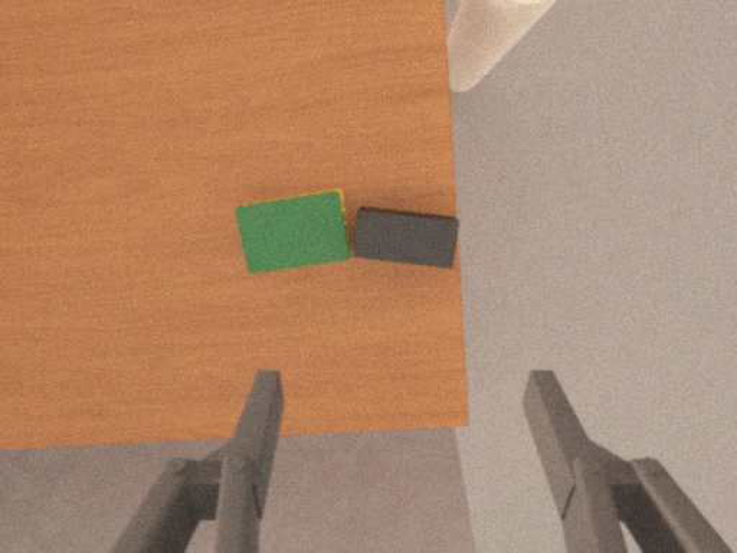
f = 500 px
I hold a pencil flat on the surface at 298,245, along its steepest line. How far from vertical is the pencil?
90 deg.
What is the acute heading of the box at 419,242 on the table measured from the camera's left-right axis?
6 deg.
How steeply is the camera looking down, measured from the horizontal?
76 deg.
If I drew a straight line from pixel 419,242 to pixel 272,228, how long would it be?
15 cm.
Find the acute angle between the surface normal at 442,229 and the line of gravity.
0 deg.
